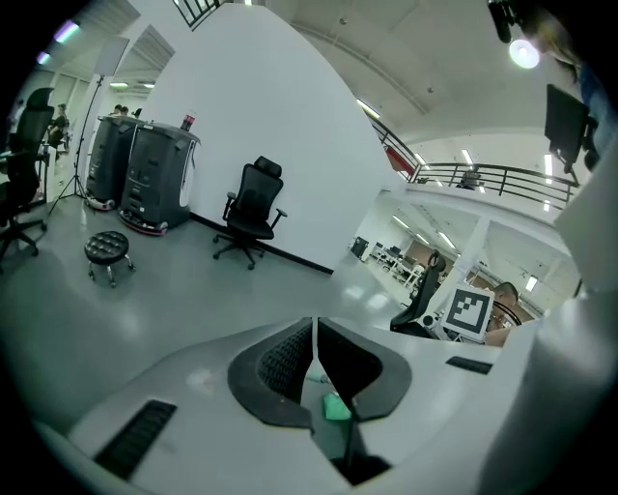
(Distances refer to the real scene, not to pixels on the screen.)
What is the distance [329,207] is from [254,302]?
1589mm

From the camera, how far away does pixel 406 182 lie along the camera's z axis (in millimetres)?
3675

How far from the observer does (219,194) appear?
5.525 feet

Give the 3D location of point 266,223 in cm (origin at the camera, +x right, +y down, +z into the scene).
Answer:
(-57.0, -29.6, 176.8)

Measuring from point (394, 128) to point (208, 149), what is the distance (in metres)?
6.605

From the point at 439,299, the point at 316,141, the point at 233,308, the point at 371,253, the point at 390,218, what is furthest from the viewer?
the point at 371,253

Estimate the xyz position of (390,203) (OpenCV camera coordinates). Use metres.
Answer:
(2.948, -1.644, 4.955)

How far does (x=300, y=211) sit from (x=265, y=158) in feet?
2.745

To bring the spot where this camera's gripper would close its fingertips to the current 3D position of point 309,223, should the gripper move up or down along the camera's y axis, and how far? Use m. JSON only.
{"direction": "up", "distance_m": 0.402}

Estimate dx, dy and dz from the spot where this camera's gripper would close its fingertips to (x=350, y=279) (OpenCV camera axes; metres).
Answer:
(0.776, 0.611, 2.784)

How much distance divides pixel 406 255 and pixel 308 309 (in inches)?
242.31

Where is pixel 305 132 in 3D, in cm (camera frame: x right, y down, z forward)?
(-7.7, -145.5, 157.6)

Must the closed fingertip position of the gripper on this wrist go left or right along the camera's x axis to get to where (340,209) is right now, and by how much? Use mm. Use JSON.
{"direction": "right", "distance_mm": 423}

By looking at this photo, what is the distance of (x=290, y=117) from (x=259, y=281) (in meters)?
1.989

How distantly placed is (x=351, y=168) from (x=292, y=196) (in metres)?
0.929

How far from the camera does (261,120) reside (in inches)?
54.90

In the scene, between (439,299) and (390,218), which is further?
(390,218)

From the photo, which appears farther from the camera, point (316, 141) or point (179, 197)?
point (316, 141)

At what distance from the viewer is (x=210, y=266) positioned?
4.081 ft

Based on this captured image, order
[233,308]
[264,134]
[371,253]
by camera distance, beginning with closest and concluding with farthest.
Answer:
1. [233,308]
2. [264,134]
3. [371,253]

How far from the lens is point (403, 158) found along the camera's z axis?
133.45 inches

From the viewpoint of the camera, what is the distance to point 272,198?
177.1 centimetres

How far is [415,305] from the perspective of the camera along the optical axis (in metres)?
1.018

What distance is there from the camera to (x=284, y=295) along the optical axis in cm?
146.9

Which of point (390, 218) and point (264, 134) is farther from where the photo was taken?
point (390, 218)

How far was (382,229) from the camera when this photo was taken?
5362 millimetres

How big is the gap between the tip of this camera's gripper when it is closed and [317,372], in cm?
110.4
